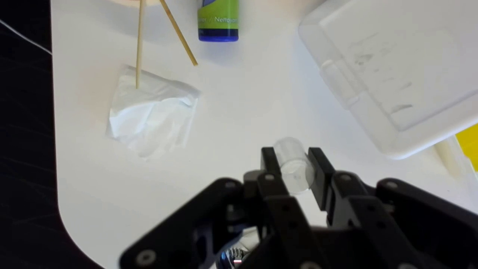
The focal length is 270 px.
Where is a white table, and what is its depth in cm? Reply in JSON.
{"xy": [232, 119], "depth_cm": 40.5}
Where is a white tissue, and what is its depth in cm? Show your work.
Position in the image: (153, 108)
Edges: (111, 104), (190, 128)
Span in the image = sqrt((190 - 111)^2 + (128 - 104)^2) = 83 px
Actual span: about 11.3 cm
Depth = focal length * actual span / span in the image = 270 * 11.3 / 83 = 36.8 cm
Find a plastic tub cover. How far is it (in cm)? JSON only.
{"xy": [410, 74], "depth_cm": 30.1}
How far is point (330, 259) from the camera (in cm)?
8.3
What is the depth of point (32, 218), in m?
1.503
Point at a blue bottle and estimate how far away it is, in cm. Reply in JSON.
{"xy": [219, 26], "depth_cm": 31.6}
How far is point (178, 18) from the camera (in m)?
0.360
